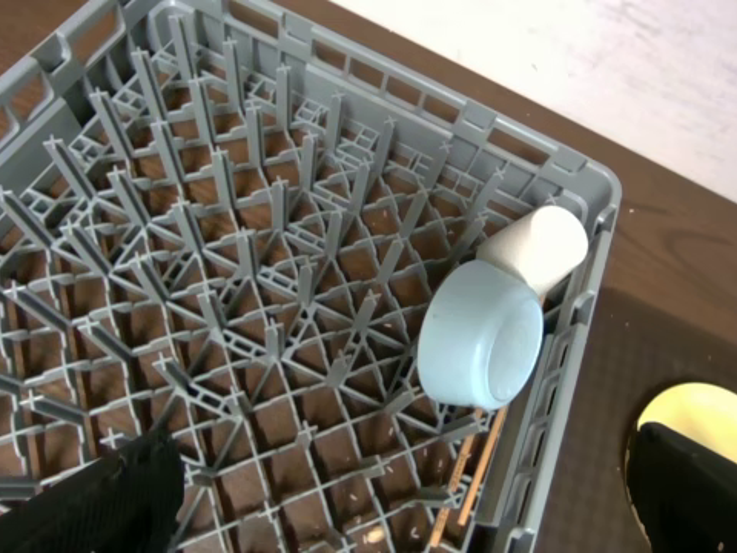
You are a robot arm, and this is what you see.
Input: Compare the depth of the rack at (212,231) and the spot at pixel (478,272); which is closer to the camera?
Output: spot at pixel (478,272)
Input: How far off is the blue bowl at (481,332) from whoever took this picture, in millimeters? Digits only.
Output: 343
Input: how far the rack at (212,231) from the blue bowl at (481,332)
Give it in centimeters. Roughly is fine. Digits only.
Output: 27
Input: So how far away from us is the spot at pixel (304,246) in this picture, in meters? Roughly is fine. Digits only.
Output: 0.47
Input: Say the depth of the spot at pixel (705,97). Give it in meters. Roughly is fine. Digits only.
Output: 0.51
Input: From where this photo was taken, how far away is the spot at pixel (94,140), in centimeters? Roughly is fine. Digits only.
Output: 48
